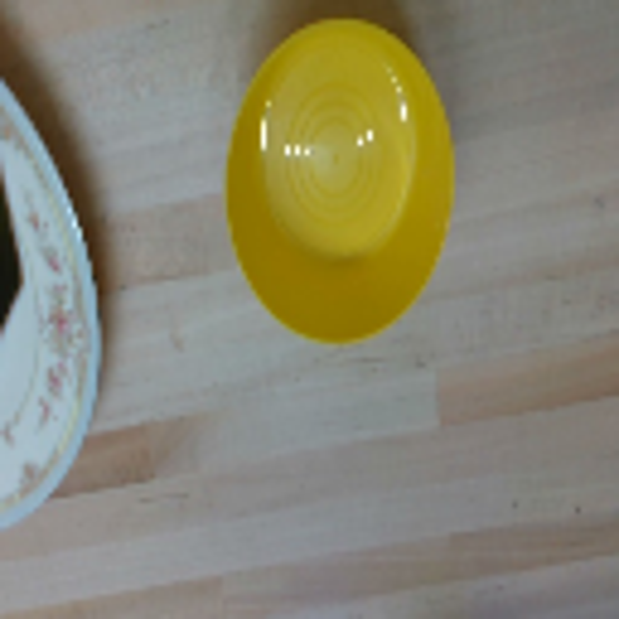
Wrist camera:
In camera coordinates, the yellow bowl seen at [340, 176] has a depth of 33 cm.
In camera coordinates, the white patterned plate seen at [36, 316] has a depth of 35 cm.
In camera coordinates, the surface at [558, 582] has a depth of 43 cm.
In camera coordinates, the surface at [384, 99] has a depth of 31 cm.
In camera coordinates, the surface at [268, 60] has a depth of 29 cm.
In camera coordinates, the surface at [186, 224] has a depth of 34 cm.
